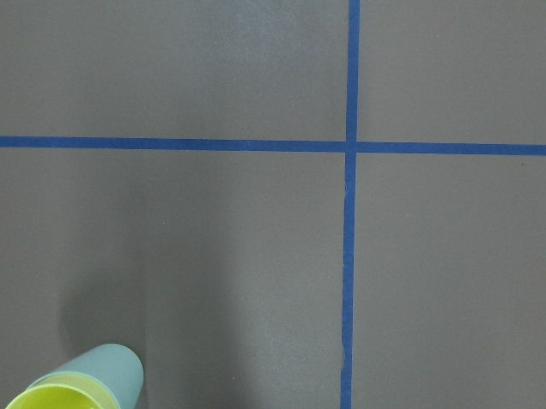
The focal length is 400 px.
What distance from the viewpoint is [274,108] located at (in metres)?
0.363

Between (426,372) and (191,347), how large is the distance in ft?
0.722

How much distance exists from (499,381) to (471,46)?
31.5 centimetres

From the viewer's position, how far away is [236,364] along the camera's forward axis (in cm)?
36.6

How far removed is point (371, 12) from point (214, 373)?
363mm

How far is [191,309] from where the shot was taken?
1.195 ft

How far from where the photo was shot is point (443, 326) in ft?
1.215

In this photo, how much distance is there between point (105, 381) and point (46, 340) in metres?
0.114

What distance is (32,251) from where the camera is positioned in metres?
0.360

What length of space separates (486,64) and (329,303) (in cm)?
26.6

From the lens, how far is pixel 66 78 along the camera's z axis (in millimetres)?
359

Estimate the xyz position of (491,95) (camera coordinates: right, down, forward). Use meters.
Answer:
(0.203, -0.102, 0.368)

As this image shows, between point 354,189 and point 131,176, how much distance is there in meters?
0.205

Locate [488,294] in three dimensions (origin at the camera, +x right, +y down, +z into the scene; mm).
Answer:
(202, 85, 371)

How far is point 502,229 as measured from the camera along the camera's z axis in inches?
14.58

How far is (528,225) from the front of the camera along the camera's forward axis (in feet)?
1.217

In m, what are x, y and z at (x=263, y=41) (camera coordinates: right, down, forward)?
(-0.008, -0.150, 0.362)

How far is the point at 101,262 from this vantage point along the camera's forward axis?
362mm
